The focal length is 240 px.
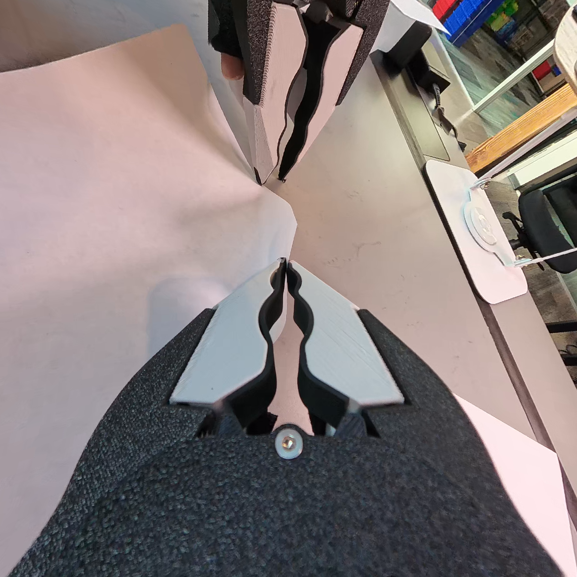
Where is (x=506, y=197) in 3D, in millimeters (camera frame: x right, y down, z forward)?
(2352, -979, 2615)

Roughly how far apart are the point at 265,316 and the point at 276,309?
0.014 m

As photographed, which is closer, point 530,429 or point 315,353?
point 315,353

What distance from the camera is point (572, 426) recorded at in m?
0.326

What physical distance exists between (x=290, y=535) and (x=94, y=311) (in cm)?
13.6

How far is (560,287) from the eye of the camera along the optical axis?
2605 mm

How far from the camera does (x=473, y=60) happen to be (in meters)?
3.767

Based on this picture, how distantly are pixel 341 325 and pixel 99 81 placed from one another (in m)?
0.227

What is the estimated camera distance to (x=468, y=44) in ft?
12.777

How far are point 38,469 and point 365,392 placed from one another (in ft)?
0.456

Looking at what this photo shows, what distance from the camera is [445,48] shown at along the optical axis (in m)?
3.320

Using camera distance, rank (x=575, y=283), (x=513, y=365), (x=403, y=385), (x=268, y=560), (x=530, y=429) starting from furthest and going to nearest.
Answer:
(x=575, y=283)
(x=513, y=365)
(x=530, y=429)
(x=403, y=385)
(x=268, y=560)

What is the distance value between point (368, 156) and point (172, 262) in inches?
10.46

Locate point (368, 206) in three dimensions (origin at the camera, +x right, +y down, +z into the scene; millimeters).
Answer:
(88, -89, 265)

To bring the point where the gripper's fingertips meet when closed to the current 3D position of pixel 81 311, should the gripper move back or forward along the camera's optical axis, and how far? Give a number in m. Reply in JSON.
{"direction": "back", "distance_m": 0.029}

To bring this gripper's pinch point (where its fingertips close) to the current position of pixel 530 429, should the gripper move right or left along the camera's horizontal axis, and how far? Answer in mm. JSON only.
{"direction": "right", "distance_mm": 278}

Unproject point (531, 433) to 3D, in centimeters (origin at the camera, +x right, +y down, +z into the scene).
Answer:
(27.8, 16.6, 27.7)

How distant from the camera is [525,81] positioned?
496.9 centimetres

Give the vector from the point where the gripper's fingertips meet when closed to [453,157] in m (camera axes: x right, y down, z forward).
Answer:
(0.287, -0.214, 0.269)

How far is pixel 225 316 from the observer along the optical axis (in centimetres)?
9.3

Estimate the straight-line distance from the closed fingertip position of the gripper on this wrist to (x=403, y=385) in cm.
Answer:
9.9

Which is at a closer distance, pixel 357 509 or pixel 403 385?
pixel 357 509

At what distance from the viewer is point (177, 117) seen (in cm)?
18.5

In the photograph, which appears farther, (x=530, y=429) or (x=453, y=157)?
(x=453, y=157)

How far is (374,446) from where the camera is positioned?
0.169ft

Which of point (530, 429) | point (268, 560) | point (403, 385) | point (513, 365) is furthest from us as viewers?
point (513, 365)

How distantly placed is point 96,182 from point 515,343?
1.562 ft
